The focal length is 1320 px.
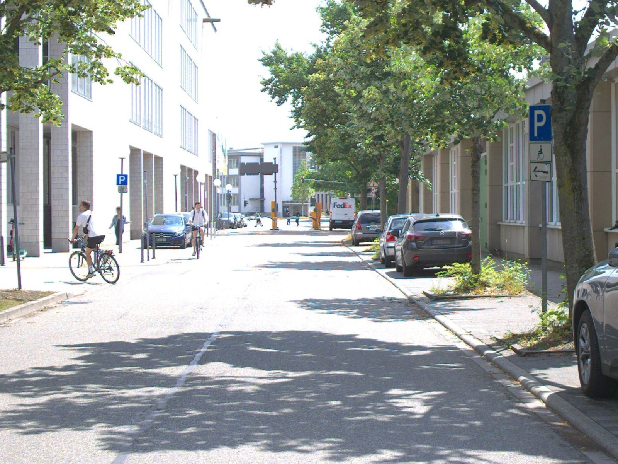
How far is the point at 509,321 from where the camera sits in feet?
60.4

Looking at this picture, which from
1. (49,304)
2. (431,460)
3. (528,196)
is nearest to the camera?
(431,460)

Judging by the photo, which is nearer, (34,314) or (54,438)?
(54,438)

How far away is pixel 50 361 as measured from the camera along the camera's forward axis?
13813 mm

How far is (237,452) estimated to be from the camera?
8.53 meters

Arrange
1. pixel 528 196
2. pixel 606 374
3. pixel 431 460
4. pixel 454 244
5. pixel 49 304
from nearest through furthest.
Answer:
pixel 431 460 < pixel 606 374 < pixel 49 304 < pixel 454 244 < pixel 528 196

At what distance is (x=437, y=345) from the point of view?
51.1ft

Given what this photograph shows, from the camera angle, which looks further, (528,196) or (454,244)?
(528,196)

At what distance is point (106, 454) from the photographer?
8.39m

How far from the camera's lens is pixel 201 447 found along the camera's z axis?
28.3ft

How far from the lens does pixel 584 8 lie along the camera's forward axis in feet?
48.1

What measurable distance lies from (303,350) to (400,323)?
13.5 feet

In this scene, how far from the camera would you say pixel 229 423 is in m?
9.56

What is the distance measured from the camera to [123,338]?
1635 centimetres

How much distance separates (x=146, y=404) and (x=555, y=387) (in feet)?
11.6

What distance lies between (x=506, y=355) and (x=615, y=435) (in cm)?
476

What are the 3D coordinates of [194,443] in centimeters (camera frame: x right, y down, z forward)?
(-76, 138, 875)

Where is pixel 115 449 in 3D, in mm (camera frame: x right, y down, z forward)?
(-1253, 1396, 8586)

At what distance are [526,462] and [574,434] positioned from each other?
1243 millimetres

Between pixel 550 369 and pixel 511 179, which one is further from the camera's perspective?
pixel 511 179

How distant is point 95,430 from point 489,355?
6173mm

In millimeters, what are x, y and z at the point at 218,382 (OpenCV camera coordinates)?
(-821, 1348, 11982)

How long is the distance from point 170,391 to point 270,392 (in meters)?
0.86
